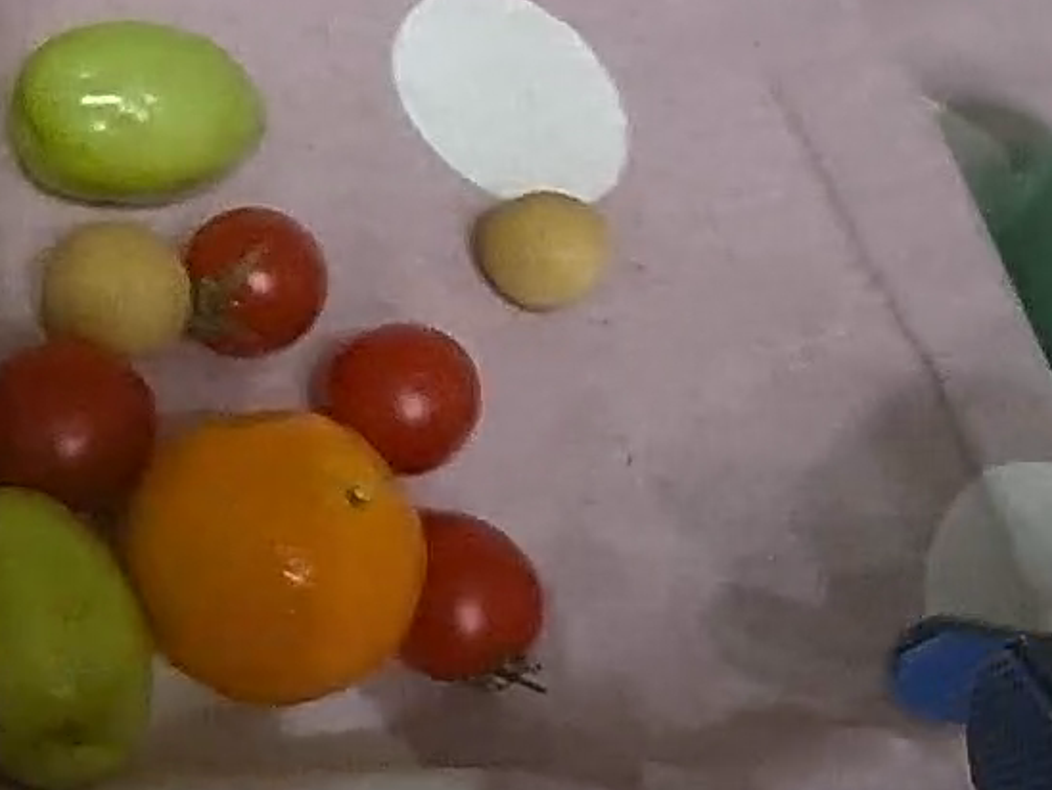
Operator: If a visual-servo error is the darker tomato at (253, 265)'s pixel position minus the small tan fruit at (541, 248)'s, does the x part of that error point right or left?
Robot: left
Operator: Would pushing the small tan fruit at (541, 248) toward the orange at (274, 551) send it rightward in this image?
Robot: no
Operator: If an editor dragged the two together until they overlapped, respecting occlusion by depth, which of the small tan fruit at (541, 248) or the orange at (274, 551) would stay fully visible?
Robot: the orange
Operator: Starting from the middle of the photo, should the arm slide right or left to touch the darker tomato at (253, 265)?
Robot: left
